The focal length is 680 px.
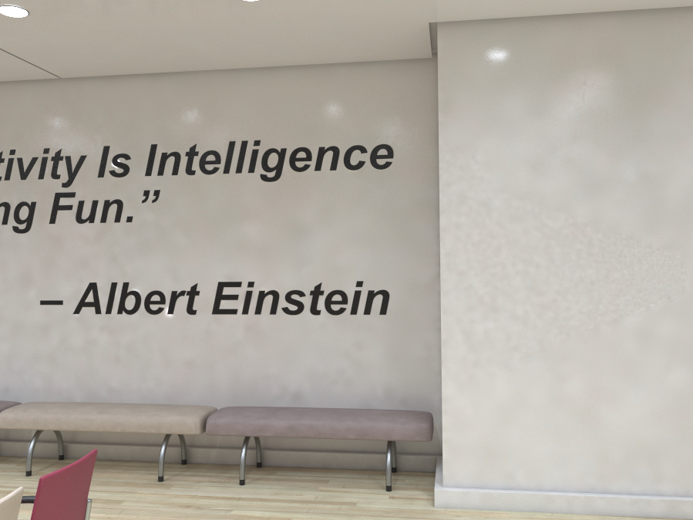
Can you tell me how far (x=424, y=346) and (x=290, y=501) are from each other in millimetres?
1688

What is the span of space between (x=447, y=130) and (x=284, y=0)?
4.83 feet

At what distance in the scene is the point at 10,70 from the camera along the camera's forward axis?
607cm

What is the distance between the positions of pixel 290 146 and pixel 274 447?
2662mm

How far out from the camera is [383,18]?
486cm

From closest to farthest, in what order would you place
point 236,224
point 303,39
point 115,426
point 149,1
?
1. point 149,1
2. point 303,39
3. point 115,426
4. point 236,224

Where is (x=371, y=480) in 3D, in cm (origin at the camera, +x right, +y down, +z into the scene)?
(20, 178, 556)

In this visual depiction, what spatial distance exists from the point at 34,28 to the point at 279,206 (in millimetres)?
2350

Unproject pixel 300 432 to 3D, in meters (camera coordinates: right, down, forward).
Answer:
(-0.36, 1.36, 5.41)

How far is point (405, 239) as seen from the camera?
19.3 ft

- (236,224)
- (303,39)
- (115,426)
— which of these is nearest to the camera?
(303,39)

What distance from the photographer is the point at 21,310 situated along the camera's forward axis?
21.1ft

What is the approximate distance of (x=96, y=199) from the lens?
6.32m

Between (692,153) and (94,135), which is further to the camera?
(94,135)

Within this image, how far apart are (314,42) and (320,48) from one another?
0.18m

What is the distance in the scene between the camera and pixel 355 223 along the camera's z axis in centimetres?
595

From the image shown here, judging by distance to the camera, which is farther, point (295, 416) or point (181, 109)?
point (181, 109)

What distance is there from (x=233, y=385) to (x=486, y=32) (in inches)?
142

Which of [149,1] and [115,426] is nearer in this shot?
[149,1]

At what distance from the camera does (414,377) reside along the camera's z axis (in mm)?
5860

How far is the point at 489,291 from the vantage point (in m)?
4.93

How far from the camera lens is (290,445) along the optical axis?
19.8 feet

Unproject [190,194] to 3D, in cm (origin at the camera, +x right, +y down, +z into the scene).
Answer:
(-142, -59, 618)
